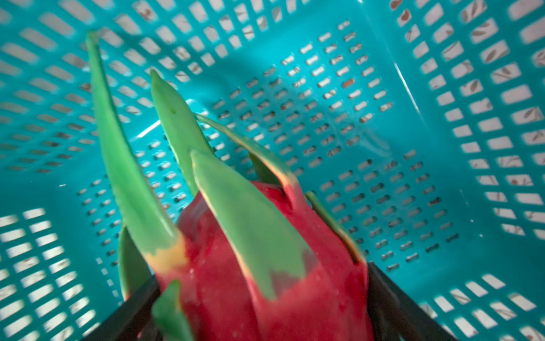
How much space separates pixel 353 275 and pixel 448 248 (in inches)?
5.33

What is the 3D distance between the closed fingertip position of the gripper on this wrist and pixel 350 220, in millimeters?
92

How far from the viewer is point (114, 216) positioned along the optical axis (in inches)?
6.74

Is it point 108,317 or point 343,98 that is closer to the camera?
point 108,317

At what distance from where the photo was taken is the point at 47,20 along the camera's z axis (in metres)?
0.088

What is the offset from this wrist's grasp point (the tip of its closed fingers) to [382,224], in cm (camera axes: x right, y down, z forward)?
(9.2, -0.7, 6.2)

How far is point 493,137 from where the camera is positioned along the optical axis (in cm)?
11.6

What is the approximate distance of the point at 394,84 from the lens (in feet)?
0.473

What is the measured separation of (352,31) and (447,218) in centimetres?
15.6

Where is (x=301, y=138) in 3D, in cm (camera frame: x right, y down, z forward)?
(2.6, -2.2, 15.4)

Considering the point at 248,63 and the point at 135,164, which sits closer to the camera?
the point at 135,164

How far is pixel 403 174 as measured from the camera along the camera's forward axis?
0.498ft

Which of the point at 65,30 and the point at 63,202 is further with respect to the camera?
the point at 63,202

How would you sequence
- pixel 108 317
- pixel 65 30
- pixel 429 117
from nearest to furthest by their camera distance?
pixel 108 317 → pixel 65 30 → pixel 429 117

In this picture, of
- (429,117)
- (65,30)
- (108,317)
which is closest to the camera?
(108,317)

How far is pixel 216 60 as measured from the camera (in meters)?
0.144

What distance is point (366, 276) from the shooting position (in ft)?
0.272

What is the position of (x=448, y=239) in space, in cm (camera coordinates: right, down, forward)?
(14.4, 5.4, 15.3)

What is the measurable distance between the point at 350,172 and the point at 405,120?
54mm

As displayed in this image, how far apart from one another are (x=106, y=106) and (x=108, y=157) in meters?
0.021

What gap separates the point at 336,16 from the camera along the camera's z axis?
142 mm

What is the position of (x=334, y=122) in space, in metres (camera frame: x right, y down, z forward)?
(0.051, -0.034, 0.151)

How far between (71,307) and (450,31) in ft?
1.085

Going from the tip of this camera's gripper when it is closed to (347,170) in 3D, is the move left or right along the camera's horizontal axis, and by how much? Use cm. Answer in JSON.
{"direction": "right", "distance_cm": 6.2}

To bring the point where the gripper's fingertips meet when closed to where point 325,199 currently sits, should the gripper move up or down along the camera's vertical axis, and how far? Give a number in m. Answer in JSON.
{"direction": "up", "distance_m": 0.027}

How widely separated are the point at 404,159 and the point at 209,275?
0.157 metres

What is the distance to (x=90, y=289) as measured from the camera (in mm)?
170
